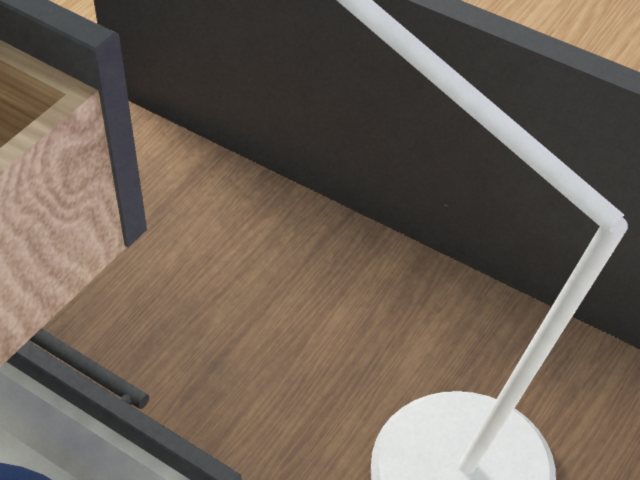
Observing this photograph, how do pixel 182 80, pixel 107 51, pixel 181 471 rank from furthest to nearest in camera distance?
pixel 182 80, pixel 181 471, pixel 107 51

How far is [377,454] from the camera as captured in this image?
870mm

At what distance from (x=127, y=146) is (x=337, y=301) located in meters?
0.509

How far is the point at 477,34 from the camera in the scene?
85.3 centimetres

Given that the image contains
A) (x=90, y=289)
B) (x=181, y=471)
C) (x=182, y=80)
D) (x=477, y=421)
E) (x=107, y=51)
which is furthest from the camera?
(x=182, y=80)

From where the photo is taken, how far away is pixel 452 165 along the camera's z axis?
953mm

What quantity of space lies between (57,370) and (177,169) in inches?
12.46

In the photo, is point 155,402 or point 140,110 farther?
point 140,110

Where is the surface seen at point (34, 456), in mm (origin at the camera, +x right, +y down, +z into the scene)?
(-195, 148, 869)

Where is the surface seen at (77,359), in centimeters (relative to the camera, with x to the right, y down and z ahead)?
(-16.3, 8.0, 85.4)

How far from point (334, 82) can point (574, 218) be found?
208mm

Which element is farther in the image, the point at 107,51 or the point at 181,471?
the point at 181,471

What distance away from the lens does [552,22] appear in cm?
241.8

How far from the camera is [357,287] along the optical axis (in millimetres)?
988

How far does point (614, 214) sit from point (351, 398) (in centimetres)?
35.0

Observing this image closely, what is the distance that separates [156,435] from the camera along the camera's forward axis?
76.0cm

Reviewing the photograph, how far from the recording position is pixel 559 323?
0.691m

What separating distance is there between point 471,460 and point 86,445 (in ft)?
0.823

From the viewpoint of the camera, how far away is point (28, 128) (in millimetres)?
442

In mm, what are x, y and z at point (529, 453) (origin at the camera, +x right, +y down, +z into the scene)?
(143, 146, 870)

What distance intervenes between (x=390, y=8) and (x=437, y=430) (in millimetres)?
294

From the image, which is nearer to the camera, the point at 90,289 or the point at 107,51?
the point at 107,51

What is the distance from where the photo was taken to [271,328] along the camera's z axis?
3.154 ft
